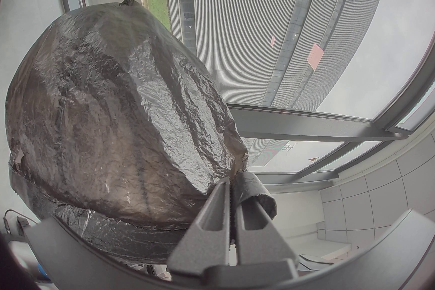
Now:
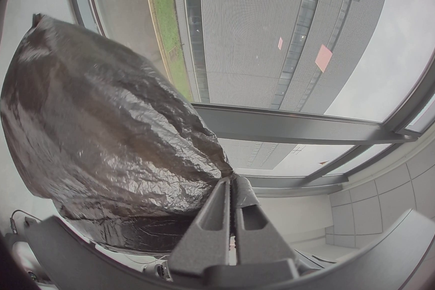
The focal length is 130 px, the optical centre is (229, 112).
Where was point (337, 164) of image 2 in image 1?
[327, 161]
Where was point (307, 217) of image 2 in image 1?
[299, 213]
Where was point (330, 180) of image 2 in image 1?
[321, 176]
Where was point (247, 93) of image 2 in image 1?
[239, 90]
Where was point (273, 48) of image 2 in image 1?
[265, 46]
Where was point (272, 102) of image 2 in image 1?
[264, 99]
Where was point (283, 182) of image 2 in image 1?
[274, 178]
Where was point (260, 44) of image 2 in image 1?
[252, 41]
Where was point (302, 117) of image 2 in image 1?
[294, 114]
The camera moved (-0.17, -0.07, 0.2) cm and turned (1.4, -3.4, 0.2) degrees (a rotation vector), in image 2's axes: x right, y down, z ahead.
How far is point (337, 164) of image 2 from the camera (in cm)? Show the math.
Same point in image 1: (327, 161)
Lens distortion: too large to triangulate
Depth by eye ~ 120.3 cm
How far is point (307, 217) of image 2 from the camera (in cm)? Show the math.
Same point in image 1: (299, 213)
Lens distortion: too large to triangulate
Depth by eye ~ 184.1 cm
